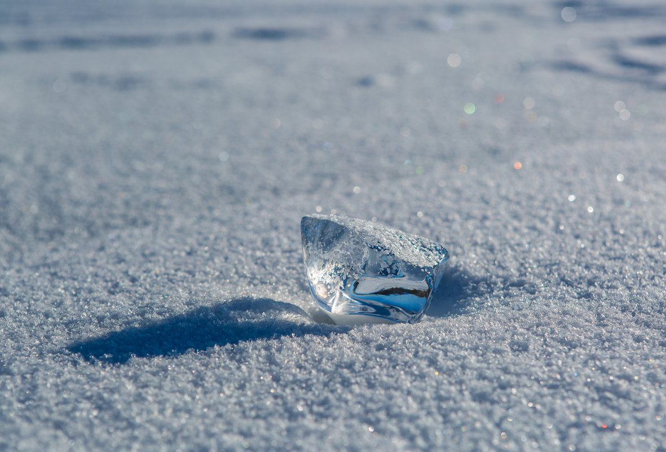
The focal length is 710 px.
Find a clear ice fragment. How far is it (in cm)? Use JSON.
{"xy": [370, 271], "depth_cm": 28.6}
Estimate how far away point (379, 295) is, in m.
0.289
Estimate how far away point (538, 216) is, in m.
0.372
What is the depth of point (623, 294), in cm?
30.1
